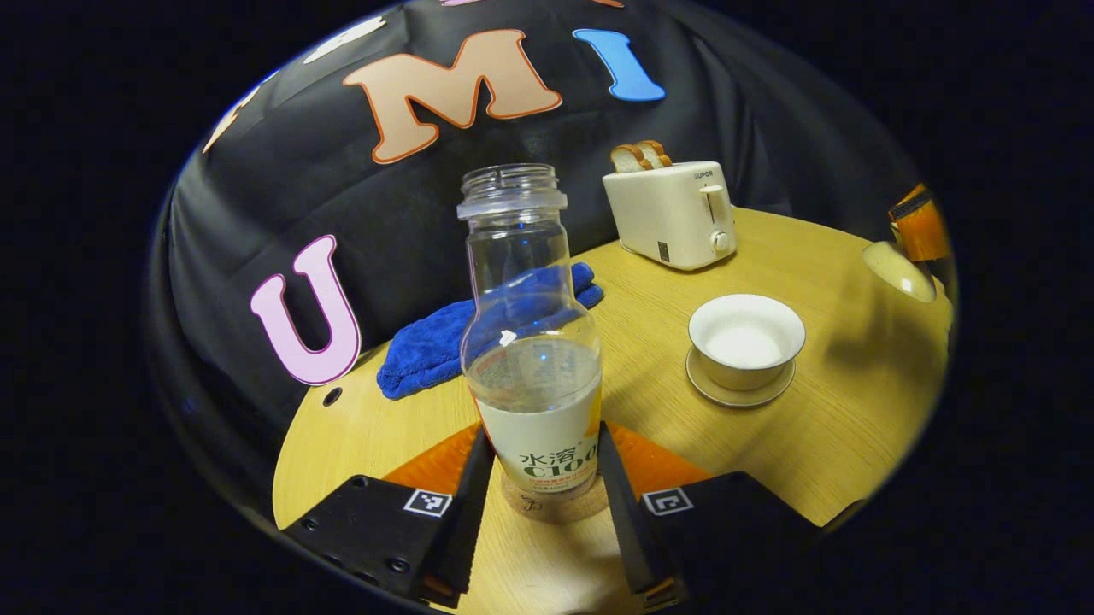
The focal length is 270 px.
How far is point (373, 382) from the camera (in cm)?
35.1
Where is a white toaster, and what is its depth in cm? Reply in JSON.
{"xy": [670, 199], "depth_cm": 27.7}
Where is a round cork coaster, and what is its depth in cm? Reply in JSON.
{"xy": [552, 509], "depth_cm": 12.4}
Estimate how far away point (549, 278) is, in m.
0.087
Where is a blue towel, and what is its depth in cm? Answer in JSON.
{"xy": [423, 353], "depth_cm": 31.3}
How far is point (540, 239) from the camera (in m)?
0.082
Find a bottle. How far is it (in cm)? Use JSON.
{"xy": [530, 342], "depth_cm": 8.6}
